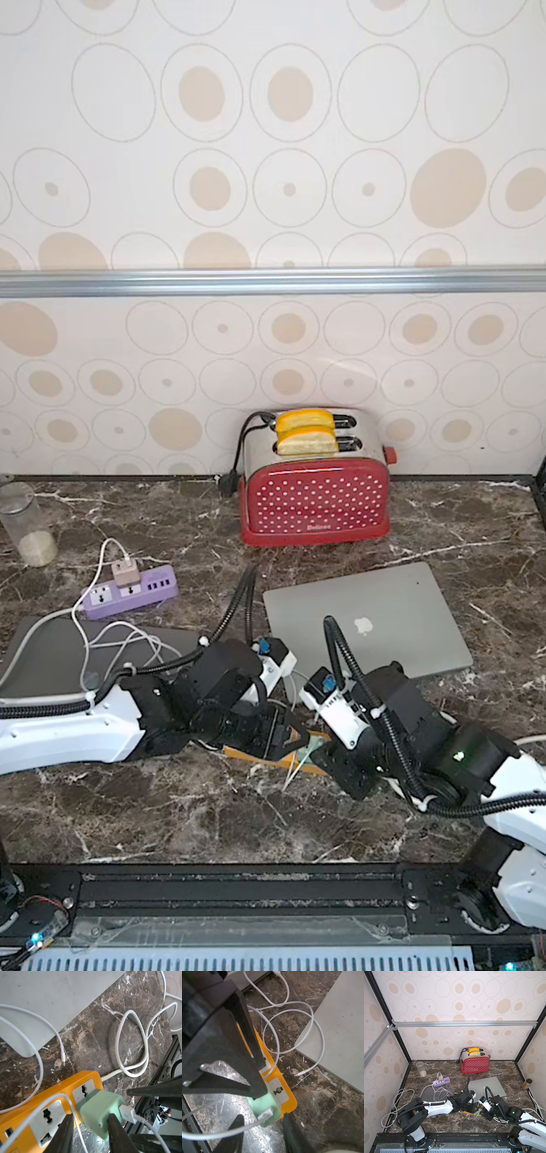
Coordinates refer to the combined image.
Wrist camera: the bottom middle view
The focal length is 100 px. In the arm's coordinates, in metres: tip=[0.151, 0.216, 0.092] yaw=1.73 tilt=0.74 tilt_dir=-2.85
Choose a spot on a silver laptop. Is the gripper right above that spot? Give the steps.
Silver laptop: pixel (362, 1026)
Spot straight below the gripper: (263, 1119)
Gap right in the picture ≈ 0.156 m
Gap up in the picture ≈ 0.122 m
Picture right, in the arm's axes = (cos(yaw), sin(yaw)) = (cos(1.73), sin(1.73)) = (-0.159, 0.987)
Picture up, in the arm's axes = (-sin(yaw), cos(yaw)) = (-0.987, -0.159)
Move = gap right × picture right + gap up × picture up = 0.156 × (-0.159, 0.987) + 0.122 × (-0.987, -0.159) = (-0.145, 0.135) m
New position = tip + move = (0.151, 0.216) + (-0.145, 0.135) = (0.006, 0.351) m
Distance to move = √((-0.145)² + 0.135²) = 0.198 m
Lined up (within 0.02 m)? 0.198 ≥ 0.02, so no
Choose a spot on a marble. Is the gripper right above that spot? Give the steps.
Marble: pixel (322, 1097)
Spot straight below the gripper: (263, 1119)
Gap right in the picture ≈ 0.088 m
Gap up in the picture ≈ 0.016 m
Picture right, in the arm's axes = (cos(yaw), sin(yaw)) = (cos(1.73), sin(1.73)) = (-0.159, 0.987)
Picture up, in the arm's axes = (-sin(yaw), cos(yaw)) = (-0.987, -0.159)
Move = gap right × picture right + gap up × picture up = 0.088 × (-0.159, 0.987) + 0.016 × (-0.987, -0.159) = (-0.030, 0.084) m
New position = tip + move = (0.151, 0.216) + (-0.030, 0.084) = (0.121, 0.300) m
Distance to move = √((-0.030)² + 0.084²) = 0.089 m
Lined up (within 0.02 m)? 0.089 ≥ 0.02, so no
